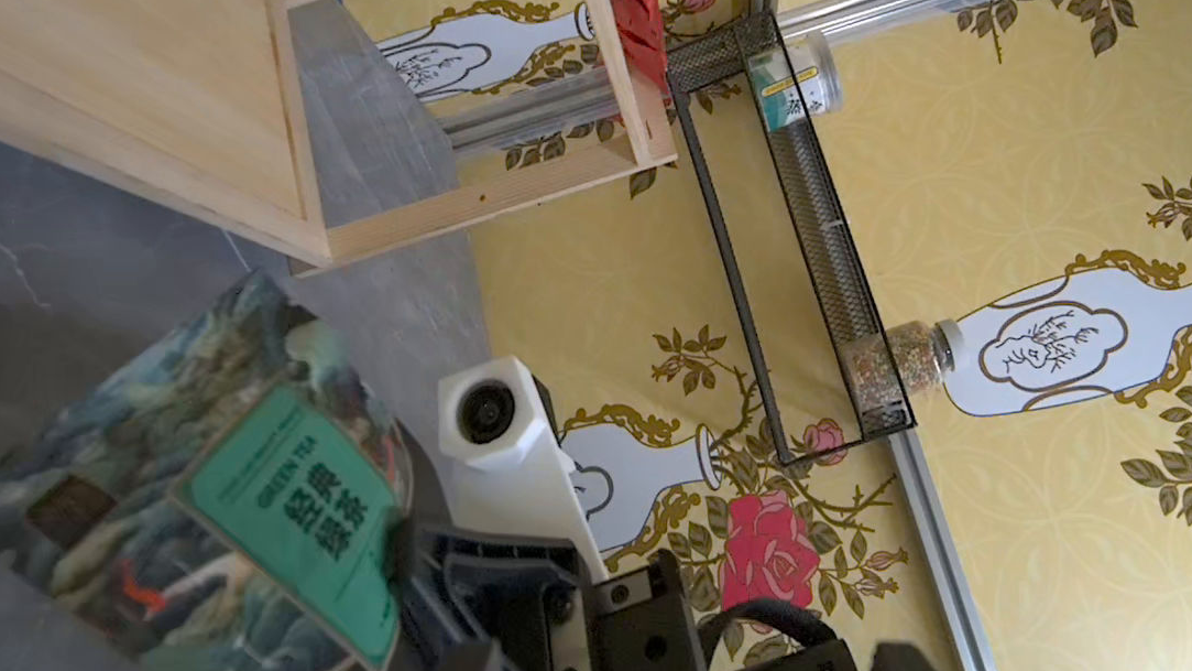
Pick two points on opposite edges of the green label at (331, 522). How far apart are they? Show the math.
Physical size ≈ 2.8 cm
Opposite edges: (278, 582), (377, 472)
Apparent size = sqrt((377 - 278)^2 + (582 - 472)^2) = 148 px
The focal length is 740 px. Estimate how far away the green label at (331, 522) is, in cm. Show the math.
Depth = focal length * physical size / apparent size = 740 * 2.8 / 148 = 14.0 cm
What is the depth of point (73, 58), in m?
0.268
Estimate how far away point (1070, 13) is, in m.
0.925
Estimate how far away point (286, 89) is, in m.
0.428
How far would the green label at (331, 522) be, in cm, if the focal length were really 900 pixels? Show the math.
Depth = focal length * physical size / apparent size = 900 * 2.8 / 148 = 17.0 cm
